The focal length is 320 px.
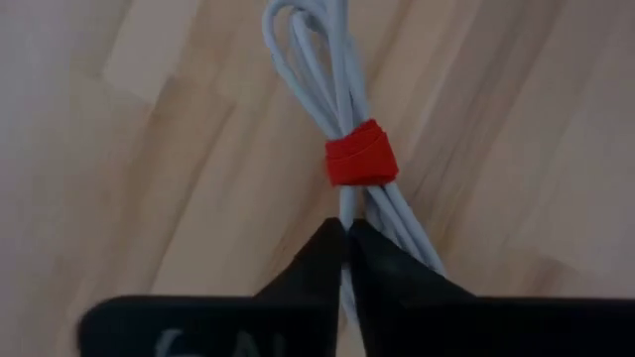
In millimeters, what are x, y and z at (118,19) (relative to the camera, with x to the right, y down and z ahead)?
(-70, -57, 111)

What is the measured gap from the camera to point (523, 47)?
0.112 m

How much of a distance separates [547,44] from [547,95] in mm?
18

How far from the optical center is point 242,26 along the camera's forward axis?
11.1cm

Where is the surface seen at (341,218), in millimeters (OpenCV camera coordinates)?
(7, 12, 103)

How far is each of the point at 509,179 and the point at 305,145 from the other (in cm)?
7.4

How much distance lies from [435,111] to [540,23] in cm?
4.8

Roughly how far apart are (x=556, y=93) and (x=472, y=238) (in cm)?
5.9

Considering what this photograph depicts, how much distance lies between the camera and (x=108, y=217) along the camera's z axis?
11.4 centimetres

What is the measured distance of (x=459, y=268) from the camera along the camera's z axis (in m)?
0.115

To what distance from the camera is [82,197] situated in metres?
0.113

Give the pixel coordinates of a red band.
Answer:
(362, 154)

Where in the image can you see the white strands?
(345, 202)

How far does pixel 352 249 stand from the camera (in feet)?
0.305

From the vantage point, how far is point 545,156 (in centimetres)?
11.3

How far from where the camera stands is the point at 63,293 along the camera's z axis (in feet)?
0.375
